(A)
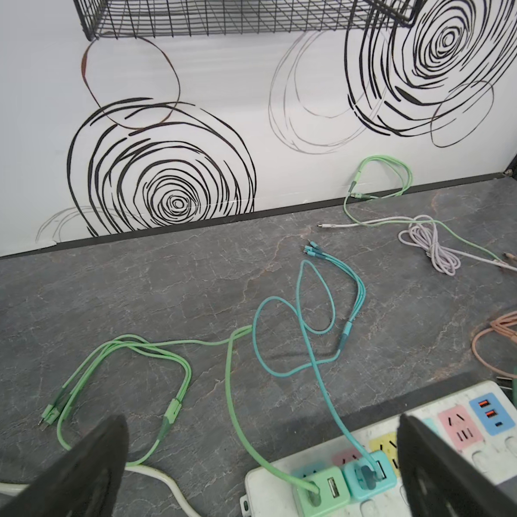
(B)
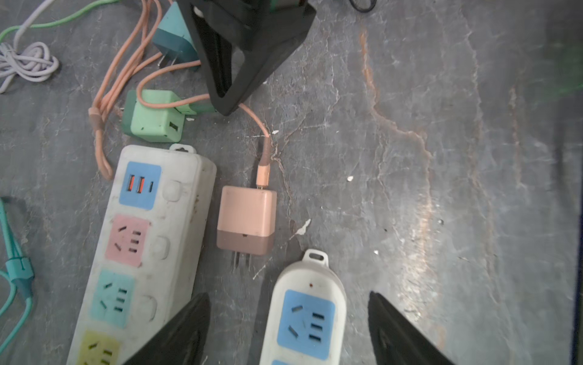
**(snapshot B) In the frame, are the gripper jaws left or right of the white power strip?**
right

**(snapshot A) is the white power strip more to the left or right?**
right

